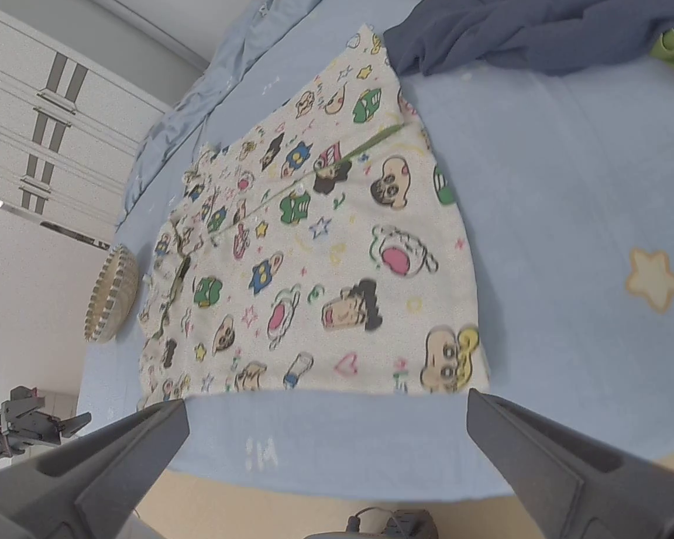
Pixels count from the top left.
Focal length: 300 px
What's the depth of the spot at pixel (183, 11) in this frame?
48.2in
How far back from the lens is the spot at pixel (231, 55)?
28.3in
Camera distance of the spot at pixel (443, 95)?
10.3in
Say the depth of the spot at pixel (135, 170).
43.2in
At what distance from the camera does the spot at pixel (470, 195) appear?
8.6in
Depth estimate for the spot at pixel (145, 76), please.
47.1in
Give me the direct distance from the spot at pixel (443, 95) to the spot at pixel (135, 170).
51.3in
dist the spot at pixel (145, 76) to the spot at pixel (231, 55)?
35.6in
